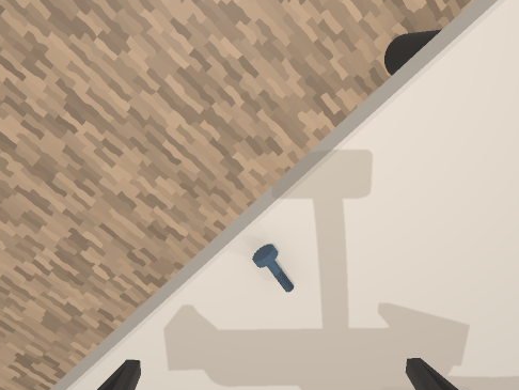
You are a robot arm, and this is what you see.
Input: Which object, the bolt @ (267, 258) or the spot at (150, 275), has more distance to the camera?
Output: spot at (150, 275)
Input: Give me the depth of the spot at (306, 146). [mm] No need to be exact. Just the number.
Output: 850
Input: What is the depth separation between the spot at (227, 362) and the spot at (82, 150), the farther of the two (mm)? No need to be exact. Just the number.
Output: 583
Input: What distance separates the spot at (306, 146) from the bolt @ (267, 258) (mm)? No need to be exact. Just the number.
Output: 666
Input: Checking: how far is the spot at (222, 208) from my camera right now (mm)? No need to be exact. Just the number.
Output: 893
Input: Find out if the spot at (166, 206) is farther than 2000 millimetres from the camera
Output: No.
